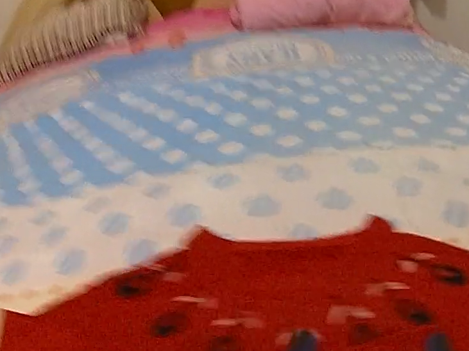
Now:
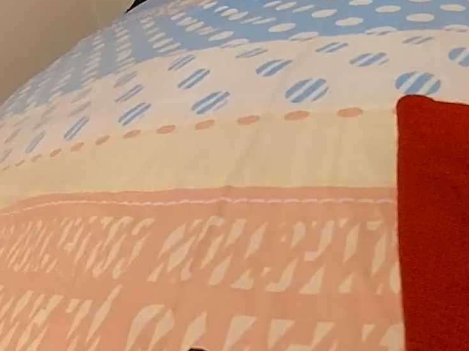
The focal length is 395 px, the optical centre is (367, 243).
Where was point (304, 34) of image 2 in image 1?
[36, 197]
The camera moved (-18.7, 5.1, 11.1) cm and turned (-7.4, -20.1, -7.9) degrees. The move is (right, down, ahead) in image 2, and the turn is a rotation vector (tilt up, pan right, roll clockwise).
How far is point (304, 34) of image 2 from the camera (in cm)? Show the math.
In image 1: (36, 197)
Lens distortion: too large to triangulate
Depth ≈ 34.8 cm
